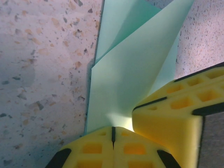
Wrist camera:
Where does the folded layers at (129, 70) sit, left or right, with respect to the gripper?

Right, no doubt.

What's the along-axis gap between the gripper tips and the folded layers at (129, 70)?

Close to 2.6 centimeters.

